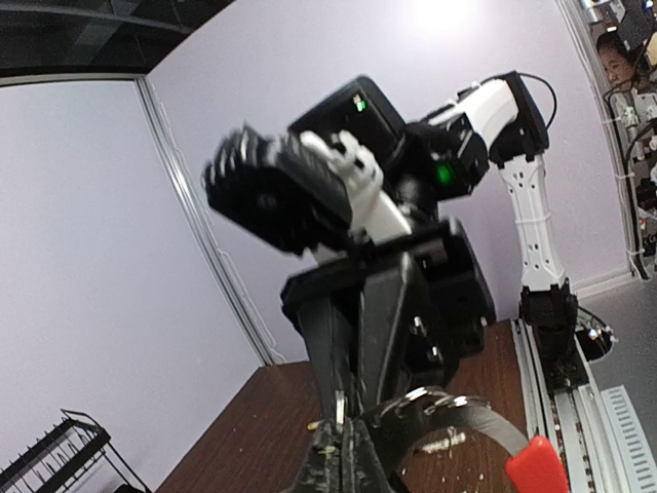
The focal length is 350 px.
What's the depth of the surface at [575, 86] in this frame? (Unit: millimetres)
508

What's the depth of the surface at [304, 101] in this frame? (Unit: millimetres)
705

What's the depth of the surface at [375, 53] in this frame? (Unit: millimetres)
620

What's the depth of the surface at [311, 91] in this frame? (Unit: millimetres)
694

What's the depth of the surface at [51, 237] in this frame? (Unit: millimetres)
540

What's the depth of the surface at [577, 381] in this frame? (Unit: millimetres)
417

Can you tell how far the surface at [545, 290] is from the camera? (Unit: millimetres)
441

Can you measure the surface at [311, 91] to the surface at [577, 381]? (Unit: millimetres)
747

